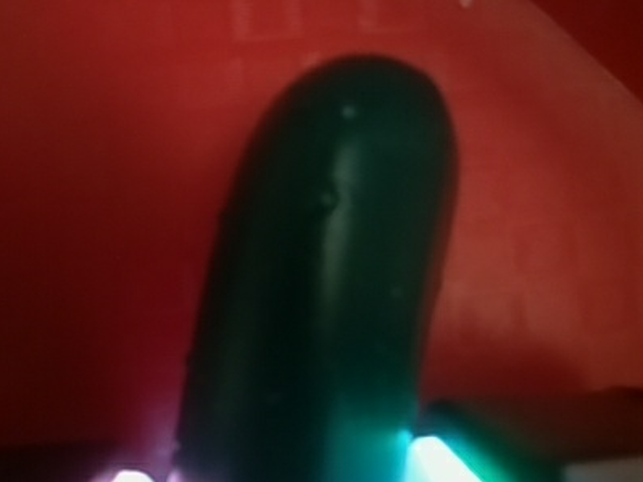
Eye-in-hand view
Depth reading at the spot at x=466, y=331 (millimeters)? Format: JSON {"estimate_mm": 66}
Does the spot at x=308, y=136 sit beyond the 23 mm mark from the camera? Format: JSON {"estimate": true}
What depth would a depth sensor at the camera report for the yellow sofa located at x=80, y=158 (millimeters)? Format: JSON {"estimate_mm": null}
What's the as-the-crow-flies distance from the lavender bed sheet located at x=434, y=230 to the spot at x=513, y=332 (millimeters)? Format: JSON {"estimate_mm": null}
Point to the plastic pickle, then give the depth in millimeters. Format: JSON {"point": [331, 331], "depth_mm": 54}
